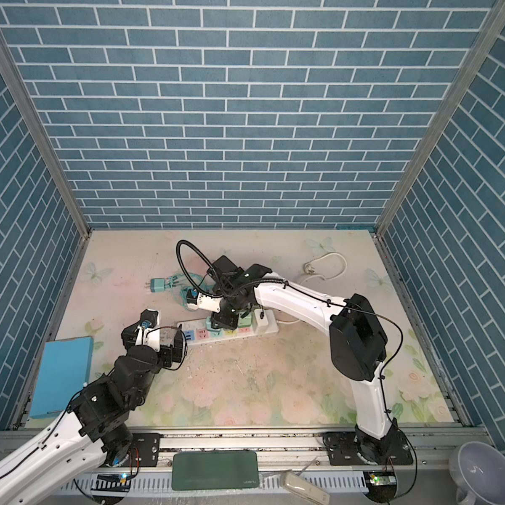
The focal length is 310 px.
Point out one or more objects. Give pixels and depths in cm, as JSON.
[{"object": "white charger adapter", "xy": [263, 324], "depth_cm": 88.4}, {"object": "blue sheet at left", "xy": [64, 370], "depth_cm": 85.0}, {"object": "black corrugated cable conduit", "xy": [182, 241], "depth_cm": 74.6}, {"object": "teal multi-head cable", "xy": [187, 280], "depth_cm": 78.1}]
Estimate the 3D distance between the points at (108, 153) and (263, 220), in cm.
62.2
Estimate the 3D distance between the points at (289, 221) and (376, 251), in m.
0.349
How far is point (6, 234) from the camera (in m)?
0.816
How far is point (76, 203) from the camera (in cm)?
116.5
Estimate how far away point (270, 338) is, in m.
0.944
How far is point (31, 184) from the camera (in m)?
0.939
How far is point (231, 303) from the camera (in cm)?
76.0
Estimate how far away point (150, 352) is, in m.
0.572
